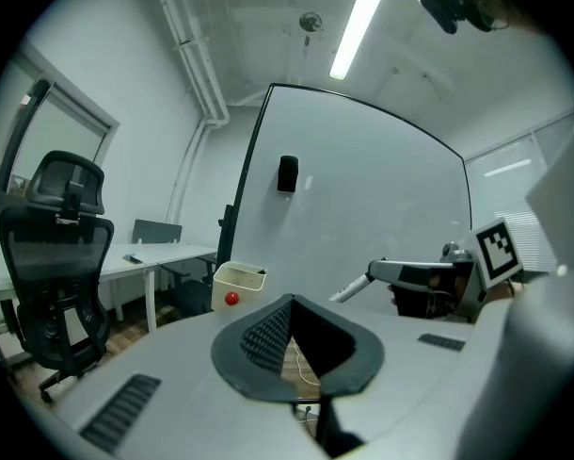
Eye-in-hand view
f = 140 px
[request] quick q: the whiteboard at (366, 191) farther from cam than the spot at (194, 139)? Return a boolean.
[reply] false
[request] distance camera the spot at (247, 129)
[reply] 197.2 centimetres
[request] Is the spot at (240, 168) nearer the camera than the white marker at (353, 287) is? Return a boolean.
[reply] false
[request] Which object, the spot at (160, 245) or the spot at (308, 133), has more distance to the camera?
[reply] the spot at (160, 245)
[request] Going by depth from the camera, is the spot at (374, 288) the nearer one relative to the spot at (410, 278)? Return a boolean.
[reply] false
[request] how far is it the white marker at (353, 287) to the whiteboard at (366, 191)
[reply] 36.4 centimetres
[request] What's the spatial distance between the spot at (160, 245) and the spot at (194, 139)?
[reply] 163.8 centimetres
